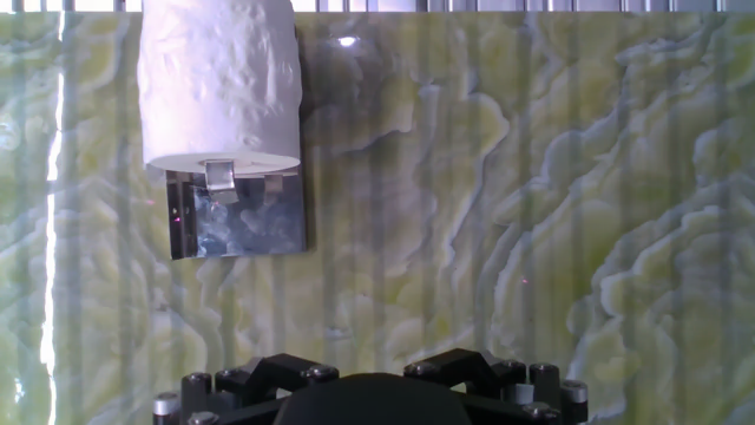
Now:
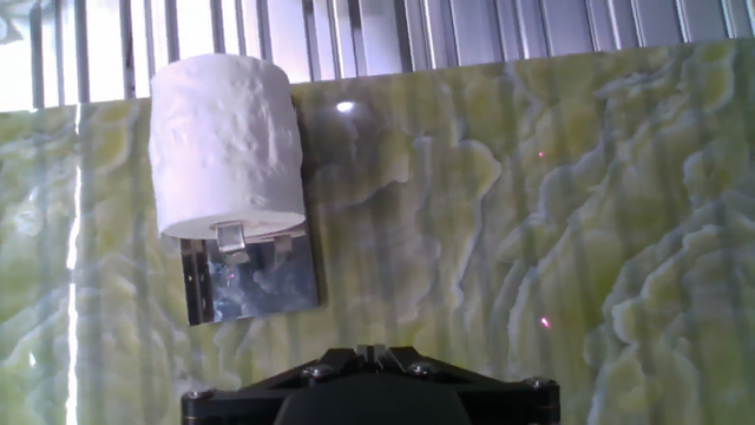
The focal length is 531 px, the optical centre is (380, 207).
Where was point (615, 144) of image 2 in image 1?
[629, 113]
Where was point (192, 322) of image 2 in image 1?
[175, 256]
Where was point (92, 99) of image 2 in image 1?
[78, 8]
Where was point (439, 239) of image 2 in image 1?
[436, 194]
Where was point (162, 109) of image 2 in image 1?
[154, 28]
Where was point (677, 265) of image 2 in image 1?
[673, 243]
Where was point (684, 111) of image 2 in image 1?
[706, 85]
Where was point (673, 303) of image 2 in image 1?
[662, 281]
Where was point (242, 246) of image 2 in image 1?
[231, 185]
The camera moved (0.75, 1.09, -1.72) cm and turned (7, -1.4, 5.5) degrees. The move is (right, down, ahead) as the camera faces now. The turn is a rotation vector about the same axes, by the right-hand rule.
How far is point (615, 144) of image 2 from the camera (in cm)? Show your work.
Match in image 1: (629, 113)
Lens distortion: small
Corrected for the turn = (629, 113) rotated by (-7, 1.4, -5.5) degrees = (634, 154)
Disparity in x = 634 - 615 = 19 px
Pixels from centre = 634 - 380 = 254 px
Depth = (focal length × move right - pixels from centre × move ahead) / disparity = (531 × 0.75 - 254 × (-1.72)) / 19 = (398.25 - (-436.88)) / 19 = 835.13 / 19 = 44.0 cm
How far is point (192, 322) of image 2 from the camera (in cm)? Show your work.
Match in image 1: (175, 256)
Lens distortion: small
Corrected for the turn = (175, 256) rotated by (-7, 1.4, -5.5) degrees = (194, 341)
Disparity in y = 341 - 322 = 19 px
Pixels from centre = 341 - 207 = 134 px
Depth = (focal length × move down - pixels from centre × move ahead) / disparity = (531 × 1.09 - 134 × (-1.72)) / 19 = (578.79 - (-230.48)) / 19 = 809.27 / 19 = 42.6 cm
